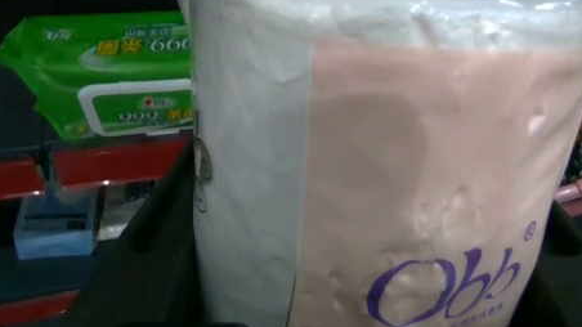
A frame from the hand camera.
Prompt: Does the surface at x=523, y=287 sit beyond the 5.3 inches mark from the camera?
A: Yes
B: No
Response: B: No

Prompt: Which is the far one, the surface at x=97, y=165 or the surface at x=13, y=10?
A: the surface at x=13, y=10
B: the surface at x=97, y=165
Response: A: the surface at x=13, y=10

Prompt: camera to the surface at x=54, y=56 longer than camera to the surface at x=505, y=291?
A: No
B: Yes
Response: B: Yes

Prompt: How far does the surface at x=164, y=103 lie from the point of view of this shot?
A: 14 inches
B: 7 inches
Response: A: 14 inches

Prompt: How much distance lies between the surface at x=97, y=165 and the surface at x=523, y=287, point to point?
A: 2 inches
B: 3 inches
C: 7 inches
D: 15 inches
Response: D: 15 inches

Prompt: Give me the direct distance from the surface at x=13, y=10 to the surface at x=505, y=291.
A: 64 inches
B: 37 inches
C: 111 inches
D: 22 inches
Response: D: 22 inches

